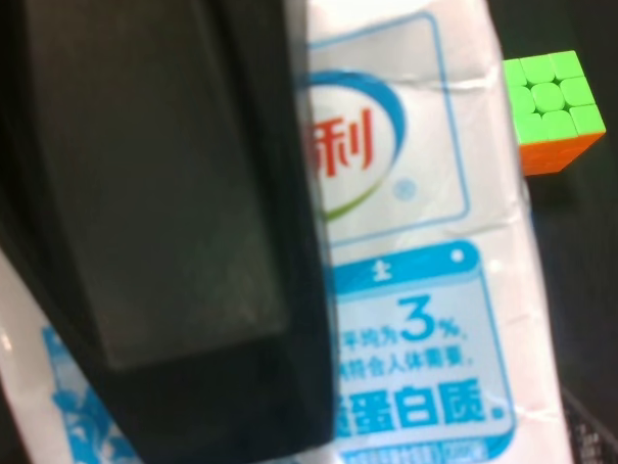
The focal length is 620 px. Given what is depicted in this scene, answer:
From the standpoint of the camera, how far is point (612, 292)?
0.426m

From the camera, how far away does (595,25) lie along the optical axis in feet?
1.639

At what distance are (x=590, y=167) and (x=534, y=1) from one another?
5.66 inches

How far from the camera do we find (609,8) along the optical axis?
0.508m

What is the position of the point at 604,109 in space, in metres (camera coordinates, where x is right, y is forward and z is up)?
(0.222, 0.473, 0.092)

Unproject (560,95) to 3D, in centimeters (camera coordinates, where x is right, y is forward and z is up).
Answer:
(16.6, 41.6, 9.0)

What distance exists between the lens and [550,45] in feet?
1.588

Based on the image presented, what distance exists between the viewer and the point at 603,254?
433mm

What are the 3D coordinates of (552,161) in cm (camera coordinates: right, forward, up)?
(16.8, 43.4, 4.8)

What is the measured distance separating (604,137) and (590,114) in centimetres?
6.2

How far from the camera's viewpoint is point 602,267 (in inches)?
16.94

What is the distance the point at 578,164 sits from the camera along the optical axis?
1.489ft

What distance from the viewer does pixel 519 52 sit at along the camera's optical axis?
18.75 inches

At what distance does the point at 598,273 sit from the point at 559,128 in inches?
4.07

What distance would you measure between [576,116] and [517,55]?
8.7 cm

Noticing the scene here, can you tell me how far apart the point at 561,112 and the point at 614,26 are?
14.8cm

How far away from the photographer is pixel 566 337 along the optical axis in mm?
410
